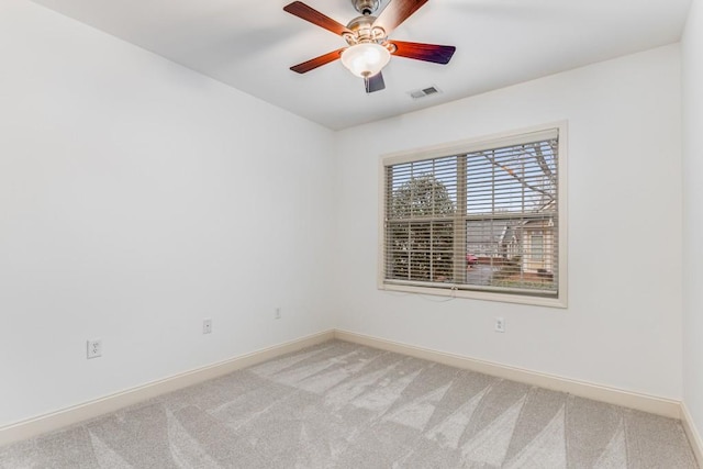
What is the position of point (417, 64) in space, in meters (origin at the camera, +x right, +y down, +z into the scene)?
(0.51, -1.32, 2.74)

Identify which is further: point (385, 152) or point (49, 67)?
point (385, 152)

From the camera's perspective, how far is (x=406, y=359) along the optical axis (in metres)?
3.52

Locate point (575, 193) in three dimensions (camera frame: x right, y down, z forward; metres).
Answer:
(1.76, -0.32, 2.79)

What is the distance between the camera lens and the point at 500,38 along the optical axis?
2424 millimetres

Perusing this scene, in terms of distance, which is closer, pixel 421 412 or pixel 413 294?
pixel 421 412

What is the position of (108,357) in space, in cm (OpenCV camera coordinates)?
(-167, 84, 243)

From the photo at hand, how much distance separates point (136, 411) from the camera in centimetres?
241

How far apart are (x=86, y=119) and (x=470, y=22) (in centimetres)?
259

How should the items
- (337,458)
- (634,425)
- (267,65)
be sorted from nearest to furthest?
(337,458), (634,425), (267,65)

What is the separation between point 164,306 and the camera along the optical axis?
2.75 m

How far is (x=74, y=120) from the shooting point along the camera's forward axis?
2305 mm

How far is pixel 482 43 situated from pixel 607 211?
1550mm

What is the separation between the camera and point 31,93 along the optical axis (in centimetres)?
214

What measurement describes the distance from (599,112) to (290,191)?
2819 millimetres

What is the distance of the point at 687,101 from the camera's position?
223cm

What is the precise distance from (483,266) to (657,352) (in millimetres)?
1334

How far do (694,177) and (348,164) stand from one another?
3.06 meters

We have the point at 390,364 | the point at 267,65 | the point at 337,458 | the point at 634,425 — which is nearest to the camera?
the point at 337,458

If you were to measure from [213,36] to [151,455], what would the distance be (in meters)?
2.63

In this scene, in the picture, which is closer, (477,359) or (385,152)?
(477,359)

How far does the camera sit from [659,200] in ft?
8.14

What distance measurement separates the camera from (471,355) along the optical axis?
3283mm
